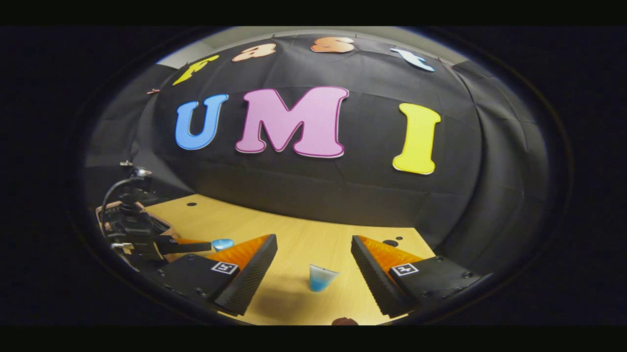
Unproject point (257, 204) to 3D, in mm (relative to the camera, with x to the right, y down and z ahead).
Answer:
(-244, 80, 608)

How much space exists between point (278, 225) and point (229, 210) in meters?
0.268

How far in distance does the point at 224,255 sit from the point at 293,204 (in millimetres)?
489

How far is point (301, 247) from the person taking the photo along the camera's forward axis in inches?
15.43

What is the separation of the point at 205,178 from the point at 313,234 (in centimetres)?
62.9

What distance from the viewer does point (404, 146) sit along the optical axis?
42.3cm

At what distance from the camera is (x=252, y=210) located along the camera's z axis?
0.619 meters

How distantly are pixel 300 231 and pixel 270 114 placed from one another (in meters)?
0.488

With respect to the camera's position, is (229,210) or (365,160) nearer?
(365,160)

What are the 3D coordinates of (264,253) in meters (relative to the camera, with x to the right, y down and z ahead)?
(-0.041, 0.061, 0.106)

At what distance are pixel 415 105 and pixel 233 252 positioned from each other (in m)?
0.660

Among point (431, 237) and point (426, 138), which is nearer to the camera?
point (426, 138)

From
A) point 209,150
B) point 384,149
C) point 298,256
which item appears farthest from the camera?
point 209,150

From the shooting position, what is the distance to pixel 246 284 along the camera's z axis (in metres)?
0.063

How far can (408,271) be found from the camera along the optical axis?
60mm

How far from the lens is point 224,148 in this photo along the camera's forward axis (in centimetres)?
53.2

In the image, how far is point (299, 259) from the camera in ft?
1.113

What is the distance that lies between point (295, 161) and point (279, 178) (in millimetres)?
98

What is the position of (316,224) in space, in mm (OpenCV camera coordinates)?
(11, 159, 561)

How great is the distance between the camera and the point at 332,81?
381mm

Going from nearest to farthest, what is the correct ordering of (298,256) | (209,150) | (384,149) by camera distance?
(298,256) < (384,149) < (209,150)

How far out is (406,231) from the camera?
52.4 cm
